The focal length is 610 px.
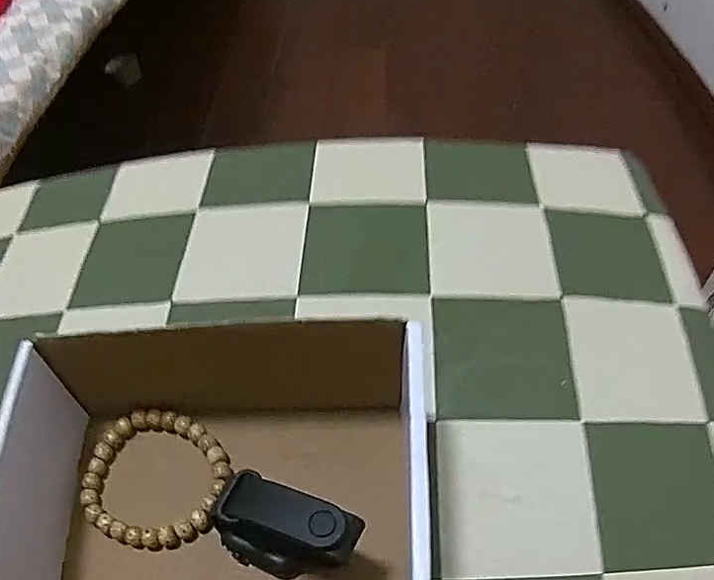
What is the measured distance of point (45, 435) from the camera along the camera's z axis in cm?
25.9

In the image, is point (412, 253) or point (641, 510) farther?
point (412, 253)

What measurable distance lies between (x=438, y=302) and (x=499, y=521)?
13.0 centimetres

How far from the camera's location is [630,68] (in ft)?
4.681

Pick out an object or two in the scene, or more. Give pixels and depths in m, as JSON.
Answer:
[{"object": "open cardboard box", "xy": [415, 471], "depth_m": 0.205}]

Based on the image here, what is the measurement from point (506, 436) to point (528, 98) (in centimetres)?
117.2

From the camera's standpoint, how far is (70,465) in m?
0.278

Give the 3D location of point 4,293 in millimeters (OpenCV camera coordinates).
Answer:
(-244, -12, 376)

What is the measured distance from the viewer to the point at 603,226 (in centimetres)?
38.4

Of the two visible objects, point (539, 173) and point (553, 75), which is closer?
point (539, 173)

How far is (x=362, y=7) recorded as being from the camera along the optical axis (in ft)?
5.354

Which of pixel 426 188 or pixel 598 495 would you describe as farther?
pixel 426 188

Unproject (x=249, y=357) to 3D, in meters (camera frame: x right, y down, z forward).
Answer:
(-0.048, 0.029, 0.269)

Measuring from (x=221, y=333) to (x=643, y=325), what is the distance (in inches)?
9.30

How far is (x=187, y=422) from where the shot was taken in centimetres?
29.2

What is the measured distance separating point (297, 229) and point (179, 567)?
21.7cm

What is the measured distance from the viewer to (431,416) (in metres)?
0.298

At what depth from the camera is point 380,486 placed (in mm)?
274
